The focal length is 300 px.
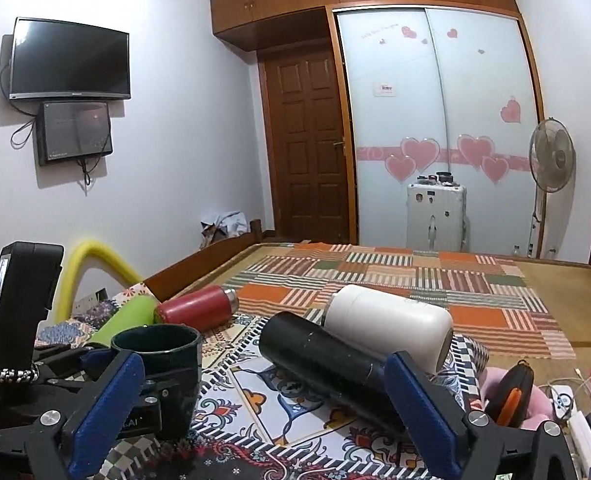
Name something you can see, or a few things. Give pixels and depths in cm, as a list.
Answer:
- black flask (329, 368): 25.0 cm

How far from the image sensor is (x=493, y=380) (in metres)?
0.422

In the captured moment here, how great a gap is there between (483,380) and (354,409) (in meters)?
0.355

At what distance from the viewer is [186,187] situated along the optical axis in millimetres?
1976

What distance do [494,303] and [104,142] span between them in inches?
68.92

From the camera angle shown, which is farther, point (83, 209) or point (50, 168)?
point (83, 209)

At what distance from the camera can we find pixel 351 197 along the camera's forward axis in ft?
7.271

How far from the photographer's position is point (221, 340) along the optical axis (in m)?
0.398

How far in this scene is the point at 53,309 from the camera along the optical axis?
100.3 centimetres

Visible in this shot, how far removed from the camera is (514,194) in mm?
1762

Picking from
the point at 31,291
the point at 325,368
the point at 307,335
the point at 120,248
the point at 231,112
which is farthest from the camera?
the point at 231,112

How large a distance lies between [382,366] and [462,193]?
1.721 m

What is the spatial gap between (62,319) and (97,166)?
2.548 ft

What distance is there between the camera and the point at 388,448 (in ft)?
0.665

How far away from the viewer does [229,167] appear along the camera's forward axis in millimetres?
2509

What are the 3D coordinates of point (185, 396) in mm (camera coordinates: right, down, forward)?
(-76, 109, 181)

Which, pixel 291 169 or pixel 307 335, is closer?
pixel 307 335

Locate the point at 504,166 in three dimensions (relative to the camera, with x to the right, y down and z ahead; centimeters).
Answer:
(150.6, -56.3, 174.6)
